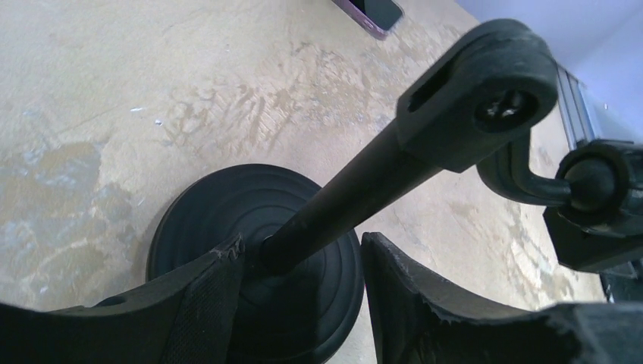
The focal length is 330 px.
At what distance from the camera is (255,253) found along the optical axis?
0.524ft

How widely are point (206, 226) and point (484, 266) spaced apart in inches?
8.42

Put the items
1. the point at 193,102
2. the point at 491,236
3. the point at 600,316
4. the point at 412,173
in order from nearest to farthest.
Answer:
the point at 600,316, the point at 412,173, the point at 193,102, the point at 491,236

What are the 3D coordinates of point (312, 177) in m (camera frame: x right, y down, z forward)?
(-0.010, -0.005, 0.217)

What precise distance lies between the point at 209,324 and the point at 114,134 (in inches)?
4.70

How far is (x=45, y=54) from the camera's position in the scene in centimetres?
17.0

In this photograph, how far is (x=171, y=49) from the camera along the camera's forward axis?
20.9cm

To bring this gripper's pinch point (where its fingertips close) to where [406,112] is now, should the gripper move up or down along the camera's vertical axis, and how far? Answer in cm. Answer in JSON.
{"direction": "up", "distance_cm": 4.1}

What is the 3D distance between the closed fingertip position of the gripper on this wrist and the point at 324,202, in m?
0.044

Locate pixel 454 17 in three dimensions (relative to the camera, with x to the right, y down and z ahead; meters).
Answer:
(0.184, -0.242, 0.465)

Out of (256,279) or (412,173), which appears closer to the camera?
(412,173)

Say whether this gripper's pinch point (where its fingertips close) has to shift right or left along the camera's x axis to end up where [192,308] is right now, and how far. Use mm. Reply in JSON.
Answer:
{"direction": "left", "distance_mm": 31}

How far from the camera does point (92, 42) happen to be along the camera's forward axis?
7.30 inches

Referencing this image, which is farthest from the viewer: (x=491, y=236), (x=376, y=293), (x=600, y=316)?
(x=491, y=236)

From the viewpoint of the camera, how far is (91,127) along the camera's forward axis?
16.5 cm

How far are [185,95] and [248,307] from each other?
0.434ft

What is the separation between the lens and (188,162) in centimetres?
18.1

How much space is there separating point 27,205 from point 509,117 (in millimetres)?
182

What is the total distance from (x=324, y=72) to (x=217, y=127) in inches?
4.45

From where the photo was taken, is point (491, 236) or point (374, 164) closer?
point (374, 164)

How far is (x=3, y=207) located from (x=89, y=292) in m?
0.050

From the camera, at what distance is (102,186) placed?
0.155 m

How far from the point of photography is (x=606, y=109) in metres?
0.586

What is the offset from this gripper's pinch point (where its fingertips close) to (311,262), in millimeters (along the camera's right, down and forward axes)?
(0, 16, 22)

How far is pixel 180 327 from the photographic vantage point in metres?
0.085

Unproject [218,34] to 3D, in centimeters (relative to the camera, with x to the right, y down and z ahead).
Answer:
(-7.8, -10.9, 23.4)

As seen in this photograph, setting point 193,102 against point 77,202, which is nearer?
point 77,202
